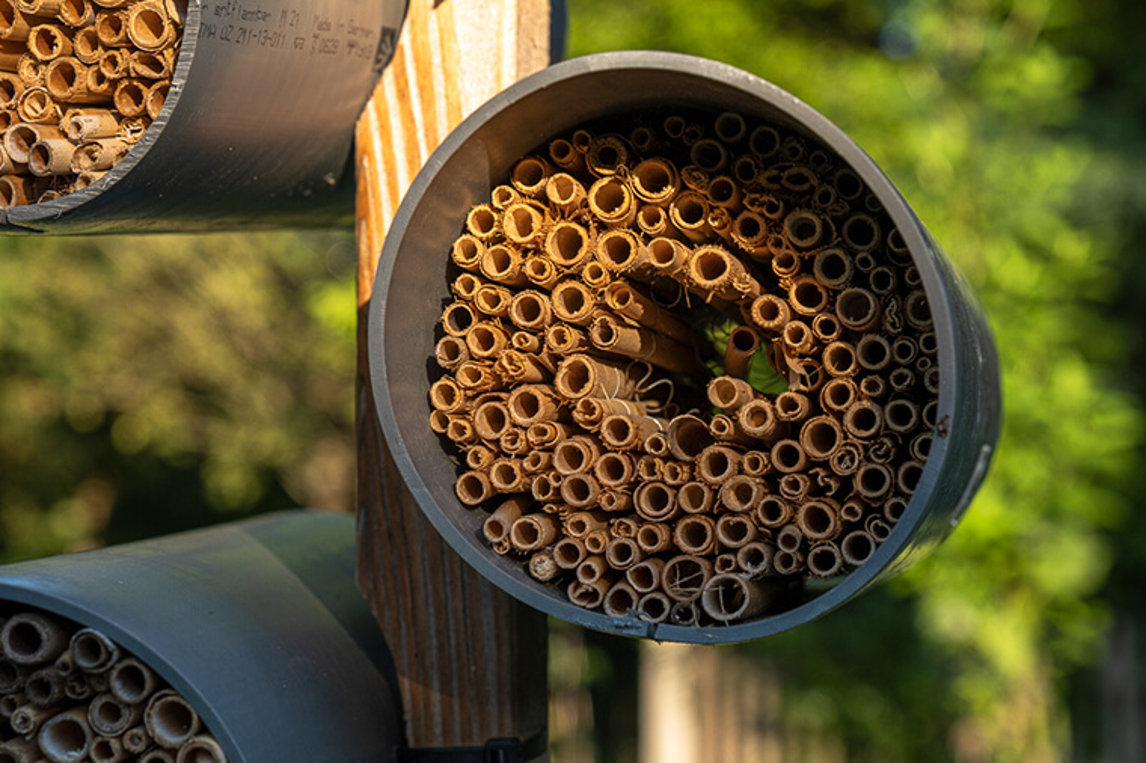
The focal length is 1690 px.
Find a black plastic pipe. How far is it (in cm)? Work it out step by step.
Pixel: (492, 165)
Opposite edges: (397, 214), (989, 450)
Size in the image = sqrt((989 - 397)^2 + (450 - 214)^2) = 637 px
Physical size ≈ 13.7 cm
Depth = focal length * physical size / size in the image = 1690 * 13.7 / 637 = 36.3 cm
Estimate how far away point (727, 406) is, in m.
0.371
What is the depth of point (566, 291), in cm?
38.0
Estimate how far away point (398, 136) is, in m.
0.430
